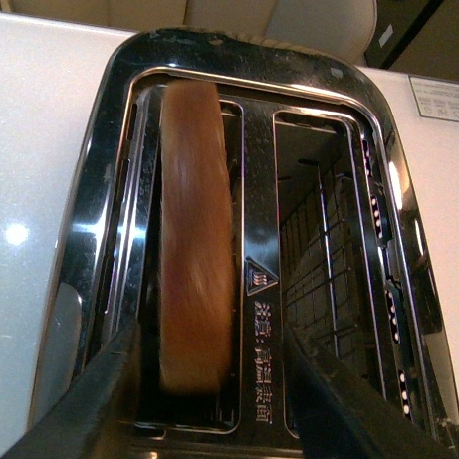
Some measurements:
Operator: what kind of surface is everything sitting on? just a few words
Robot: a shiny white tabletop
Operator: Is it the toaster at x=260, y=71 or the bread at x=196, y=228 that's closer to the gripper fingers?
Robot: The bread.
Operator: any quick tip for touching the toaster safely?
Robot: avoid the hot metal top
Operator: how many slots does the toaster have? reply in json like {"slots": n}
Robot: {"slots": 2}
